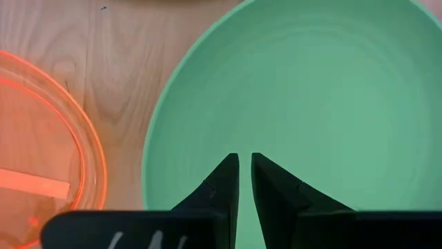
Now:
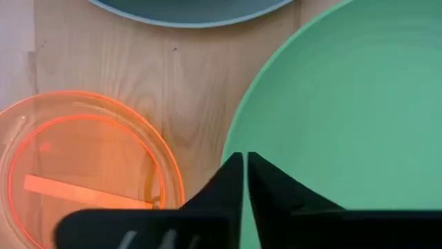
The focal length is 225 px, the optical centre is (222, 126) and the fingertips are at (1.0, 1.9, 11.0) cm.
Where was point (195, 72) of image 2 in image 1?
[128, 38]
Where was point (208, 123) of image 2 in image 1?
[140, 96]
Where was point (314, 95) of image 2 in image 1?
[251, 79]
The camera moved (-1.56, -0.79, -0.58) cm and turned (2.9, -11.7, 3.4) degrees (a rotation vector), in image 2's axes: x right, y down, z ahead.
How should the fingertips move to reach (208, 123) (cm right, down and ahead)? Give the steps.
Same point in image 1: (140, 96)
Lens distortion: small
With the camera's turn undone = (140, 96) rotated by (-2.9, 11.7, -3.4) degrees = (188, 112)
Shift in x = 188 − 208 = -20 px
Pixels from centre = 188 − 222 = -34 px
Depth = (focal length × move right − pixels from centre × move ahead) / shift = (225 × (-1.56) − (-34) × (-0.58)) / (-20) = (-351 − 19.72) / (-20) = -370.72 / (-20) = 18.5 cm
Right of the camera = (x − centre x) × depth / focal length = (208 − 222) × 18.5 / 225 = -1.2 cm
Down from the camera = (y − centre y) × depth / focal length = (123 − 126) × 18.5 / 225 = -0.2 cm
From the fingertips = (right, down, depth) − fingertips = (-1.2, -0.2, 18.5) − (1.0, 1.9, 11.0) = (-2.2, -2.1, 7.5) cm
Between the fingers? no
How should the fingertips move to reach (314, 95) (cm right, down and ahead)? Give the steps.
Same point in image 1: (251, 79)
Lens distortion: small
With the camera's turn undone = (251, 79) rotated by (-2.9, 11.7, -3.4) degrees = (296, 86)
Shift in x = 296 − 314 = -18 px
Pixels from centre = 296 − 222 = 74 px
Depth = (focal length × move right − pixels from centre × move ahead) / shift = (225 × (-1.56) − 74 × (-0.58)) / (-18) = (-351 − (-42.92)) / (-18) = -308.08 / (-18) = 17.1 cm
Right of the camera = (x − centre x) × depth / focal length = (314 − 222) × 17.1 / 225 = 7.0 cm
Down from the camera = (y − centre y) × depth / focal length = (95 − 126) × 17.1 / 225 = -2.4 cm
From the fingertips = (right, down, depth) − fingertips = (7.0, -2.4, 17.1) − (1.0, 1.9, 11.0) = (6.0, -4.3, 6.1) cm
Between the fingers? no
